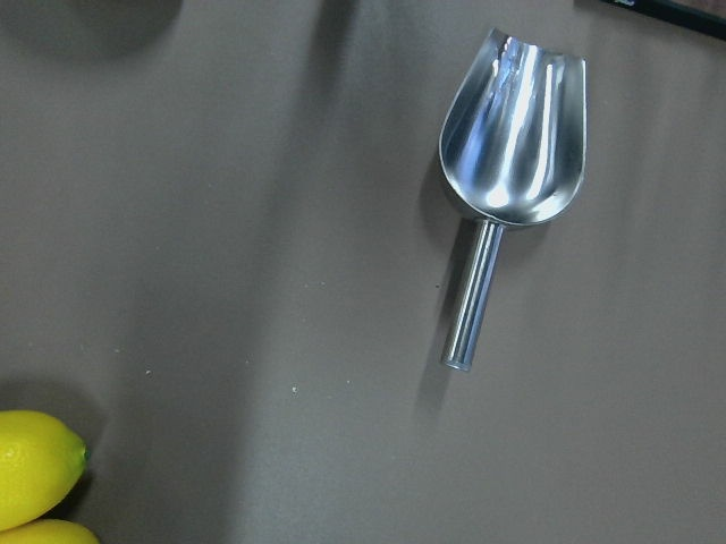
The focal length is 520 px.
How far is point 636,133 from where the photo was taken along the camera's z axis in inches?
15.16

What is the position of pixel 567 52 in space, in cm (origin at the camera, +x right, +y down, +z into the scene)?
(14.8, -15.9, 38.3)

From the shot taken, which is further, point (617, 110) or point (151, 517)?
point (617, 110)

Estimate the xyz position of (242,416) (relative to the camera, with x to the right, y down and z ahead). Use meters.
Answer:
(-0.083, 0.099, 0.355)

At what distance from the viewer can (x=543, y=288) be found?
0.376 meters

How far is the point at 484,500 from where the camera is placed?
0.367 m

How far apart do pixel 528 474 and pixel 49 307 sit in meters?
0.346

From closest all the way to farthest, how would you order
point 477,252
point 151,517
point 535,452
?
1. point 477,252
2. point 151,517
3. point 535,452

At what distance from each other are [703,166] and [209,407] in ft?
1.302

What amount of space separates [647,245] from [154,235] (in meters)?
0.349

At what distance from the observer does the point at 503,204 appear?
348 millimetres

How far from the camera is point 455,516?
1.196 feet

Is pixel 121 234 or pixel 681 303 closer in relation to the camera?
pixel 121 234

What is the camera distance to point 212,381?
35.4 centimetres

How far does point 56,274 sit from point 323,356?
0.186 m

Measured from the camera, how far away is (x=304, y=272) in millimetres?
362

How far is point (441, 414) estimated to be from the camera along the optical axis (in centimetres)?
36.6

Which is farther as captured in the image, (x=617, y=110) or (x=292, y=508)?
(x=617, y=110)

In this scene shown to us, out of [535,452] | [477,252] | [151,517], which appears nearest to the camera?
[477,252]

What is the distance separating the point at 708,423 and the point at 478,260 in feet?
0.739

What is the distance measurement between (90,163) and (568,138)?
12.63 inches

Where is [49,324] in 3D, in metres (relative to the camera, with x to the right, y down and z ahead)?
(-0.208, 0.036, 0.346)

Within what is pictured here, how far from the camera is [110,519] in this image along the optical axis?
13.59 inches
